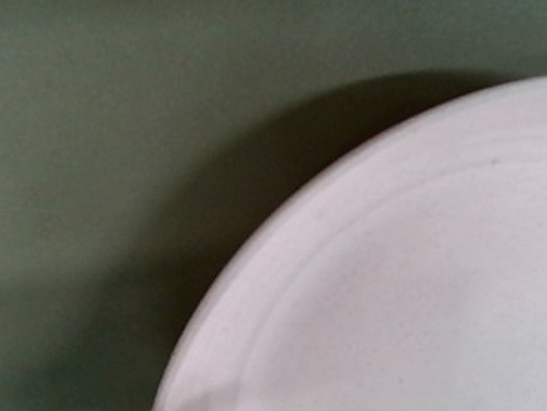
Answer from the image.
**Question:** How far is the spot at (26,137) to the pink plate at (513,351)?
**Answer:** approximately 149 millimetres

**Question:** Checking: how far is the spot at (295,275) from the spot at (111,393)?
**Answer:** approximately 58 millimetres

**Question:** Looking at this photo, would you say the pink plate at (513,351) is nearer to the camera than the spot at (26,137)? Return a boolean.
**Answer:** false

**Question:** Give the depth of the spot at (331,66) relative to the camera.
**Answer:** approximately 165 millimetres

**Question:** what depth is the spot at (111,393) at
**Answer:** approximately 183 millimetres

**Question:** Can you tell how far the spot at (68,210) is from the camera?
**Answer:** approximately 161 millimetres

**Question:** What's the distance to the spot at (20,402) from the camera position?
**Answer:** approximately 176 millimetres

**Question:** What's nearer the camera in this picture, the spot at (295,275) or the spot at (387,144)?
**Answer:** the spot at (387,144)

